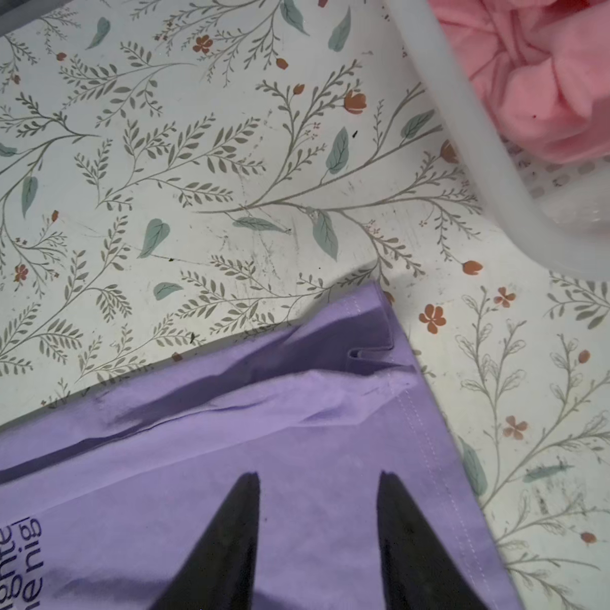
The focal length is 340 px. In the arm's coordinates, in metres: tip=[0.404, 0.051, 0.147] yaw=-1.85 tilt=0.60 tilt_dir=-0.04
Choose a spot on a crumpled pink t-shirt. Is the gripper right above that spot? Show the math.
Crumpled pink t-shirt: at (561, 80)
Where the gripper would land: (349, 404)
Error right in the image ≈ 0.117 m
Error up in the image ≈ 0.168 m
Image right, in the arm's axes = (cos(yaw), sin(yaw)) = (cos(-1.85), sin(-1.85)) = (-0.276, -0.961)
Image up, in the arm's axes = (-sin(yaw), cos(yaw)) = (0.961, -0.276)
Move = error right · image right + error up · image up = 0.117 · (-0.276, -0.961) + 0.168 · (0.961, -0.276) = (0.129, -0.159) m
Target = tip + move = (0.404, 0.051) + (0.129, -0.159) = (0.533, -0.108) m
Length of the move = √(0.129² + (-0.159)²) = 0.205 m
Lined up (within 0.02 m)? 0.205 ≥ 0.02, so no
